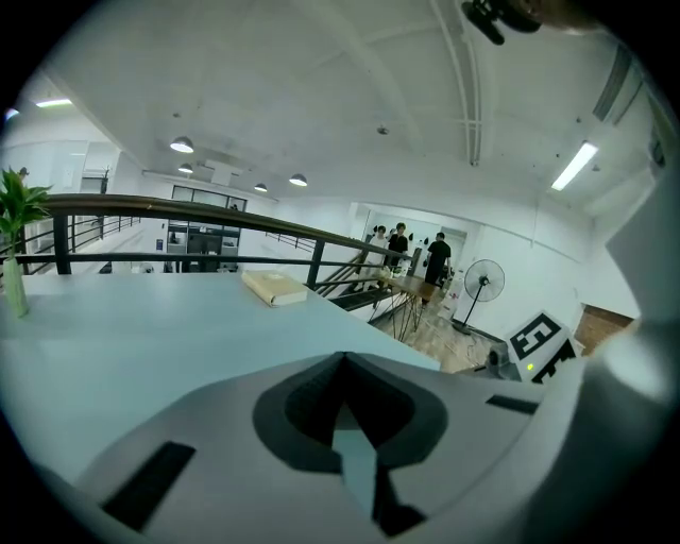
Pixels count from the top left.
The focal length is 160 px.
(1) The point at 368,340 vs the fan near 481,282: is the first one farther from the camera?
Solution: nope
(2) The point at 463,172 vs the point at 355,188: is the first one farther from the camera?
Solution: nope
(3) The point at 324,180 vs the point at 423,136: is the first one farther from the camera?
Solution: yep
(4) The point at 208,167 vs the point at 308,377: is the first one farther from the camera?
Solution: yep
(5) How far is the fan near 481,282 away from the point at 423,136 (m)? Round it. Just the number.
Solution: 3.1
